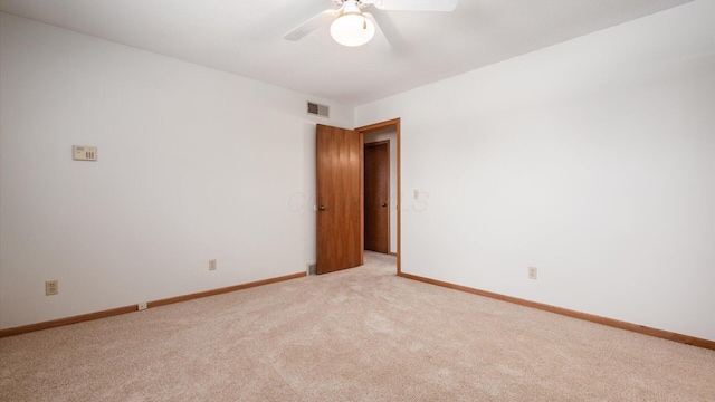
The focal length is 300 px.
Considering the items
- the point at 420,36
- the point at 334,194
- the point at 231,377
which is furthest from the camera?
the point at 334,194

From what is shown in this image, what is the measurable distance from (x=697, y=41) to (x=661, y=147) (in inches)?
30.1

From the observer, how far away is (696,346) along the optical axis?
2.11 meters

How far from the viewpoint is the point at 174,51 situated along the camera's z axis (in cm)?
287

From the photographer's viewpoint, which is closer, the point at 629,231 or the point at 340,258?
the point at 629,231

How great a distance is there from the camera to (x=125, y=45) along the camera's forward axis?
8.99 ft

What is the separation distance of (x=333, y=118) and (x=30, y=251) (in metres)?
3.45

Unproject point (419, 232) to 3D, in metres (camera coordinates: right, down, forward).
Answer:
(0.81, 0.41, 3.86)

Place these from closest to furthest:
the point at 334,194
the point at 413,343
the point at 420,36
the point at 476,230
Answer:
the point at 413,343 → the point at 420,36 → the point at 476,230 → the point at 334,194

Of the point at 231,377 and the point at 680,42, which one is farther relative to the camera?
the point at 680,42

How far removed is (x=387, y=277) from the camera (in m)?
3.95

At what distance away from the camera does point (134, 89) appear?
2.79m

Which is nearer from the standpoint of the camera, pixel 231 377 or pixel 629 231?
pixel 231 377

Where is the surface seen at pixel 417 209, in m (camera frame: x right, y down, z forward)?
(0.79, 0.11, 3.89)

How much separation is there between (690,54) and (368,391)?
3.23 meters

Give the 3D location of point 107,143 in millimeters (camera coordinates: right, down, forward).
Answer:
(-2242, -517, 2658)

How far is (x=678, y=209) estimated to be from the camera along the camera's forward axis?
220 cm

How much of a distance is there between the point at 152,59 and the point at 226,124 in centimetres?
86

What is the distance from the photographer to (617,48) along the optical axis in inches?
95.9

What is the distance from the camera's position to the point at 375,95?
4.16 m

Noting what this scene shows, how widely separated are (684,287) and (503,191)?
1.47 meters

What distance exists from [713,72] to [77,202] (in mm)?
4998

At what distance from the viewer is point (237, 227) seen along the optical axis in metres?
3.47
